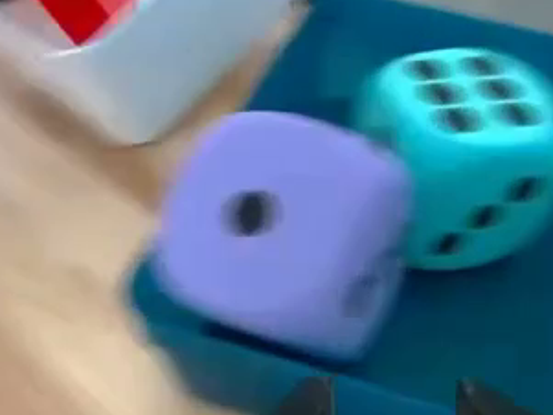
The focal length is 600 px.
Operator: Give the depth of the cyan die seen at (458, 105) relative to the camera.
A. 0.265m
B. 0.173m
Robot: A.
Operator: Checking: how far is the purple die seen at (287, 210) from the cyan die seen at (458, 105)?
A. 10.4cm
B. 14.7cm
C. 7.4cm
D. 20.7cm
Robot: A.
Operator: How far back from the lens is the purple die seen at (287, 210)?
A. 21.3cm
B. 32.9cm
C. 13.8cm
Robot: A.
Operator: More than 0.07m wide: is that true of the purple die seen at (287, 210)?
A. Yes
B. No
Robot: A.
